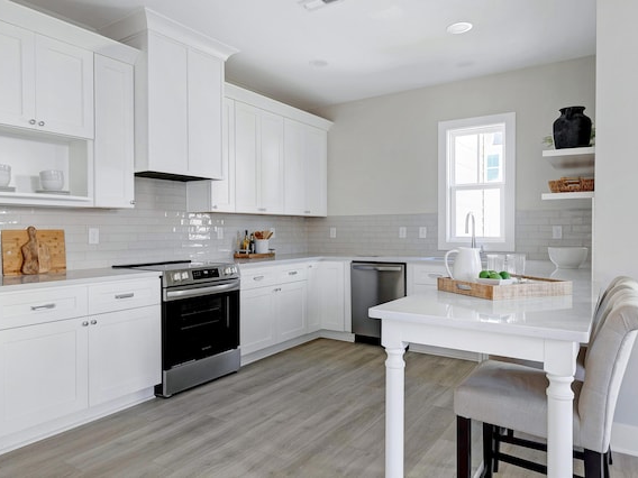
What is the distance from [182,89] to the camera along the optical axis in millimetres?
3450

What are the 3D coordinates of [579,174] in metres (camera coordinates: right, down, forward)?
(2.10, -0.52, 3.74)

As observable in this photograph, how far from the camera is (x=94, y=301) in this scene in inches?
106

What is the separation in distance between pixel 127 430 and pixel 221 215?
2.30 meters

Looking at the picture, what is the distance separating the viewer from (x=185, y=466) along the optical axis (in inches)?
87.9

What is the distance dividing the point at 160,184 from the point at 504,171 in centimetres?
321

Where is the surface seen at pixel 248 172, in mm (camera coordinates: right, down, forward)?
(-674, -640, 4353)

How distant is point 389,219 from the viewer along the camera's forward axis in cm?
510

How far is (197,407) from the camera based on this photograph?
9.70 ft

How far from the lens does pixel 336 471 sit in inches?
86.6

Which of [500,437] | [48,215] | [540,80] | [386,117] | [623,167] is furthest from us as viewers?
[386,117]

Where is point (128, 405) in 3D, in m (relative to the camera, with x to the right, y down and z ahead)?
(-1.25, 1.09, 2.97)

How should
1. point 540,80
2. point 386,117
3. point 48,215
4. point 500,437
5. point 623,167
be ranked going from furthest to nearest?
1. point 386,117
2. point 540,80
3. point 48,215
4. point 623,167
5. point 500,437

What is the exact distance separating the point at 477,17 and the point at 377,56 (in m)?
0.95

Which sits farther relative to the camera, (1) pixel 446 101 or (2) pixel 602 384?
(1) pixel 446 101

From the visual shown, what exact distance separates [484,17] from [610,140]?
4.53 feet

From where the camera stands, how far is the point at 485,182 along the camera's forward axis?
4.59 meters

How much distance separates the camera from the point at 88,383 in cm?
267

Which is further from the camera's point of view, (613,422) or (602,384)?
(613,422)

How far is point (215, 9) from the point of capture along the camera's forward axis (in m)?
3.12

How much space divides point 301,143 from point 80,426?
3.48 m

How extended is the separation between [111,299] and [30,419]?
0.76 meters

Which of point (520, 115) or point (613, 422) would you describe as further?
point (520, 115)
